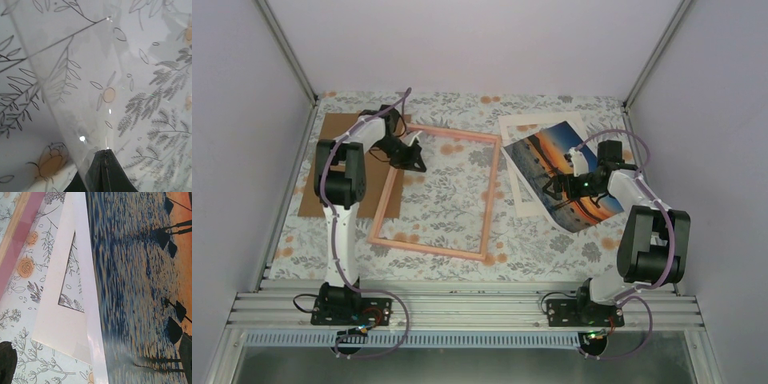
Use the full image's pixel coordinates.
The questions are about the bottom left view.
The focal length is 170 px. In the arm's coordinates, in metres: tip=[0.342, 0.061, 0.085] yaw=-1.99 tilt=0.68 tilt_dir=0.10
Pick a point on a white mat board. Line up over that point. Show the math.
White mat board: at (59, 324)
Spot straight below the gripper: (127, 334)
Gap right in the image ≈ -0.079 m
Gap up in the image ≈ 0.008 m
Image right, in the arm's axes = (cos(yaw), sin(yaw)) = (cos(-1.99), sin(-1.99)) = (-0.407, -0.913)
Image up, in the arm's axes = (-sin(yaw), cos(yaw)) = (0.913, -0.407)
Move = gap right * image right + gap up * image up = -0.079 * (-0.407, -0.913) + 0.008 * (0.913, -0.407) = (0.039, 0.069) m
New position = tip + move = (0.342, 0.061) + (0.039, 0.069) = (0.381, 0.130) m
Distance to move = sqrt(0.039^2 + 0.069^2) = 0.079 m
Lined up before moving (within 0.02 m)? 0.079 >= 0.02, so no
